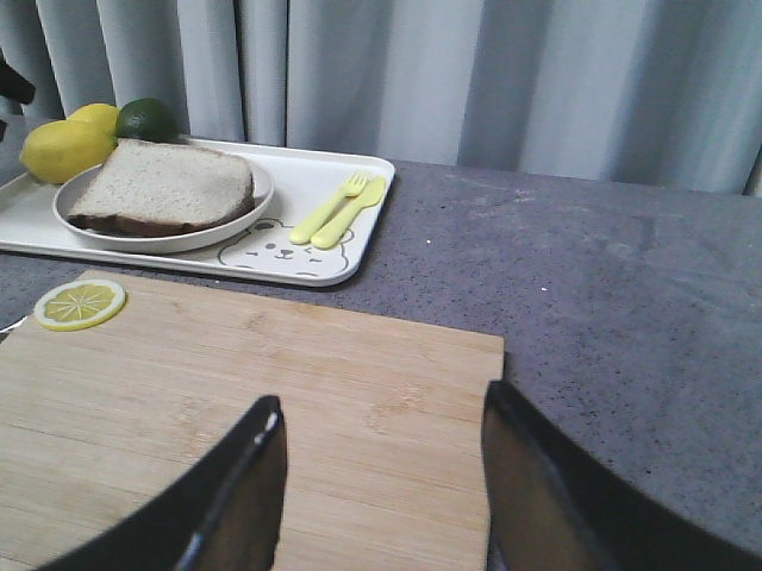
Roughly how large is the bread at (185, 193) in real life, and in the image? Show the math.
True size: about 14.0 cm
Opposite edges: (91, 182), (253, 201)
Apparent size = sqrt((253 - 91)^2 + (201 - 182)^2) = 163 px
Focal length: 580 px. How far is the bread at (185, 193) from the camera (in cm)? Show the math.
Distance = focal length * true size / apparent size = 580 * 14.0 / 163 = 49.8 cm
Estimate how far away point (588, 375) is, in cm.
40.1
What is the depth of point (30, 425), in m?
0.332
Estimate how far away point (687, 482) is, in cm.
32.9
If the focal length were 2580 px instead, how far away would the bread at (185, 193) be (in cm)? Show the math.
Distance = focal length * true size / apparent size = 2580 * 14.0 / 163 = 221.6 cm
